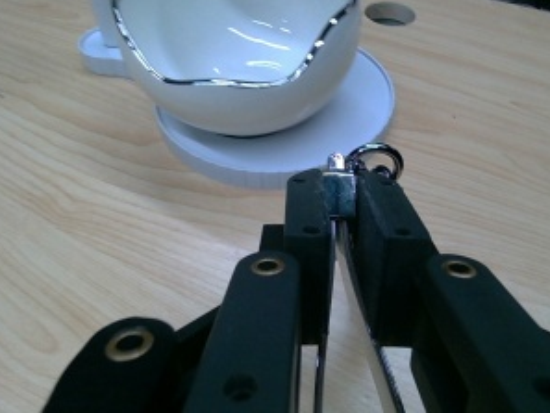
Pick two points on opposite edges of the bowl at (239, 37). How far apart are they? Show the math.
Real span ≈ 11.9 cm
Edges: (123, 52), (354, 52)
Span in pixels = 354 − 123 = 231 px
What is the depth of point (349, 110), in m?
0.27
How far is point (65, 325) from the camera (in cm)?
18.8
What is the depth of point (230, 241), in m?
0.22
